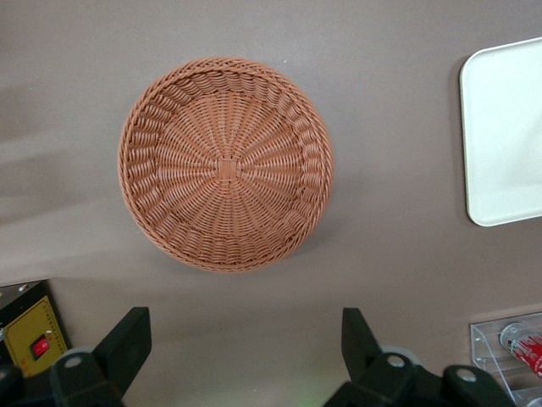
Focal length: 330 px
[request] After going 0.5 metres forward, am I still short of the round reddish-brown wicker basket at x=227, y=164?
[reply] no
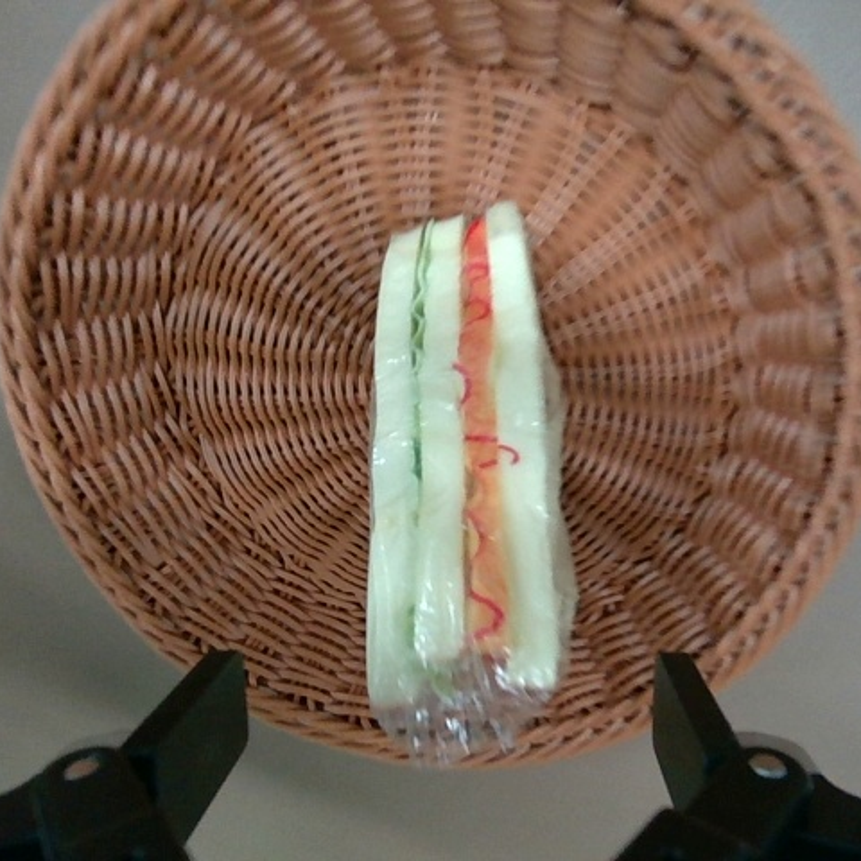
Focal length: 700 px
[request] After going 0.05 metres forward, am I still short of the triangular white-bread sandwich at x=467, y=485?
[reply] no
